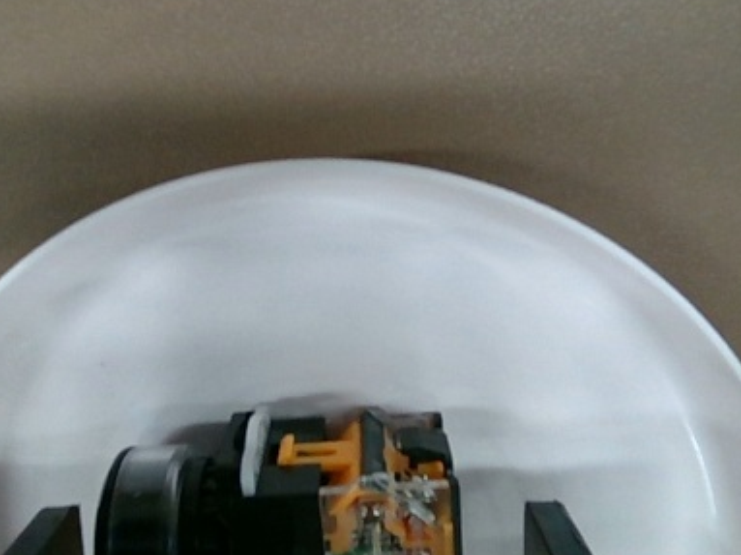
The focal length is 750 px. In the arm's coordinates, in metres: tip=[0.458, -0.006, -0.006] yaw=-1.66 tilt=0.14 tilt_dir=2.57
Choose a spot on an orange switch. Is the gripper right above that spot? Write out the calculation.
Orange switch: at (291, 521)
Going straight down, the gripper lands at: (303, 517)
Error right in the picture ≈ 0.001 m
Error up in the picture ≈ 0.017 m
Picture right, in the arm's axes = (cos(yaw), sin(yaw)) = (cos(-1.66), sin(-1.66)) = (-0.089, -0.996)
Picture up, in the arm's axes = (-sin(yaw), cos(yaw)) = (0.996, -0.089)
Move = error right × picture right + error up × picture up = 0.001 × (-0.089, -0.996) + 0.017 × (0.996, -0.089) = (0.017, -0.003) m
Target = tip + move = (0.458, -0.006) + (0.017, -0.003) = (0.475, -0.009) m
Length of the move = √(0.017² + (-0.003)²) = 0.017 m
Lined up (within 0.02 m)? 0.017 < 0.02, so yes
